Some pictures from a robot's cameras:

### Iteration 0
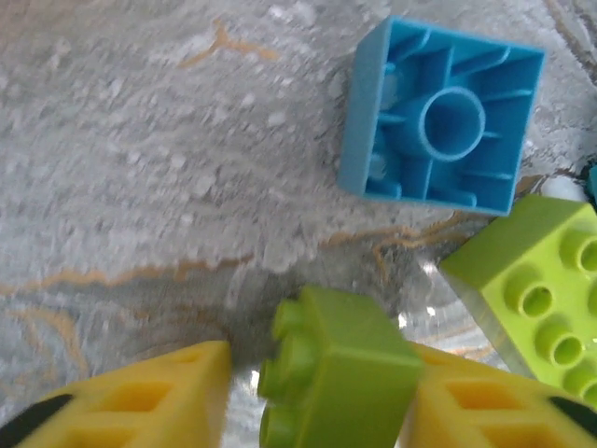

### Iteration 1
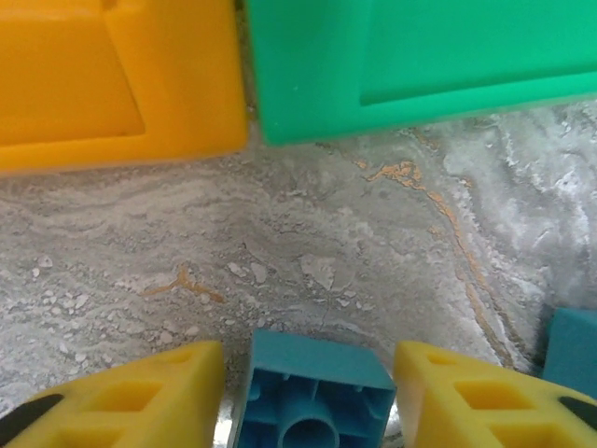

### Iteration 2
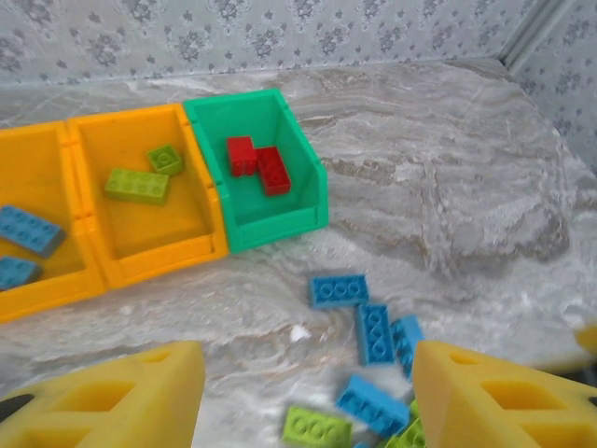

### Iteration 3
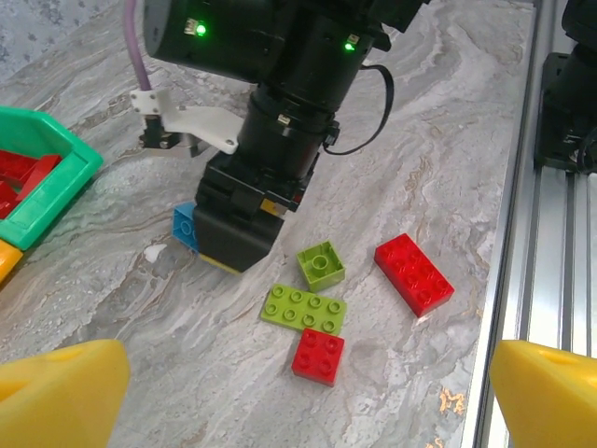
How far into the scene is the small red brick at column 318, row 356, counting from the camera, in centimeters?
26.5 cm
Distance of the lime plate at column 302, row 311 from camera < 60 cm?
yep
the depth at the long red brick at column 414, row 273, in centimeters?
29.1 cm
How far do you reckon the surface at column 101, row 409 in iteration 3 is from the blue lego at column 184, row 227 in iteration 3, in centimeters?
25.6 cm
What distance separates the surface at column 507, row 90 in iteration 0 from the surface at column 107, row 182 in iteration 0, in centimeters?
8.8 cm
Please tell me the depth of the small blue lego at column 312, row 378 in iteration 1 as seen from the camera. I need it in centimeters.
7.9 cm
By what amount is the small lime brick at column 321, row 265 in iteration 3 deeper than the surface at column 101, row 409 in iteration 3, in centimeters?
22.8 cm
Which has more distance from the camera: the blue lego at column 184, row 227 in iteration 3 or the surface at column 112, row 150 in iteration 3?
the surface at column 112, row 150 in iteration 3
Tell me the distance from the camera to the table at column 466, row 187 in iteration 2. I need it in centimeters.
54.9 cm
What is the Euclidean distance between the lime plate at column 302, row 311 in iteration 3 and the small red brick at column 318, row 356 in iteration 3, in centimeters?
4.0 cm
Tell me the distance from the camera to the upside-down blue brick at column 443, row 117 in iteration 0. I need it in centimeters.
7.7 cm
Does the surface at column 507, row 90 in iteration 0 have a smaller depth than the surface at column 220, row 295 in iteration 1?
yep
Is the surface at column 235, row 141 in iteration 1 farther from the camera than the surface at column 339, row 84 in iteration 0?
nope
